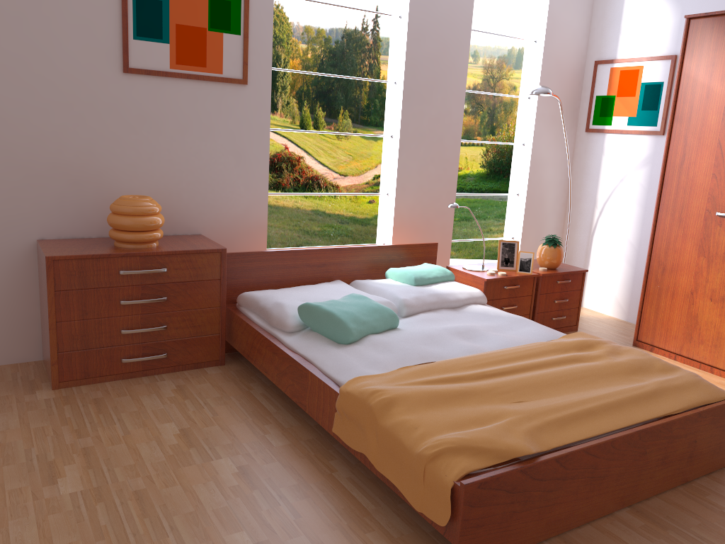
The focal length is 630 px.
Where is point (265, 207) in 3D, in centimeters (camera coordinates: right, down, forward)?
(-56, -38, 364)

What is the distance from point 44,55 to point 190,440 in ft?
6.21

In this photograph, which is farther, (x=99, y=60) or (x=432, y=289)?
(x=432, y=289)

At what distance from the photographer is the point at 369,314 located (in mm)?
2931

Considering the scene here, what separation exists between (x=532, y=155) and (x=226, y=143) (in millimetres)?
2362

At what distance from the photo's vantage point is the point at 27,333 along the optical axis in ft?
10.2

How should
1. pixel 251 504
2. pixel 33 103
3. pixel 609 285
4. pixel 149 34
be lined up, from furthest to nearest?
1. pixel 609 285
2. pixel 149 34
3. pixel 33 103
4. pixel 251 504

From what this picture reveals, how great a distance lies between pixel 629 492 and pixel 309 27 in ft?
15.8

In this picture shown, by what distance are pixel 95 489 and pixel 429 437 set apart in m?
1.14

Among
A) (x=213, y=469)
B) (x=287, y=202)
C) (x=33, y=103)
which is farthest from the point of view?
(x=287, y=202)

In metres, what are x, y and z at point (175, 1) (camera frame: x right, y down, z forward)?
(-0.94, -1.35, 3.14)

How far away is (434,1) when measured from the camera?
393cm

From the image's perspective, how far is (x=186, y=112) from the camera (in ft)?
10.8

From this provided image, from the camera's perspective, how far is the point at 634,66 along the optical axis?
4393mm

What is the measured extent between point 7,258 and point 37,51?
3.22 ft

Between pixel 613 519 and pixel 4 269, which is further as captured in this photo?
pixel 4 269

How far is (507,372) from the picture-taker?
2.48m

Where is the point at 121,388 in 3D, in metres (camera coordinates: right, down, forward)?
(-1.12, 0.54, 2.91)

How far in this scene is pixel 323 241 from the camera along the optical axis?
623cm

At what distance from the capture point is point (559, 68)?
15.1 feet

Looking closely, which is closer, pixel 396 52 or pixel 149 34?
pixel 149 34

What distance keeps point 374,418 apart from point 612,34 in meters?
3.72

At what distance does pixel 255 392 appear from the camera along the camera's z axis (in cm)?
296
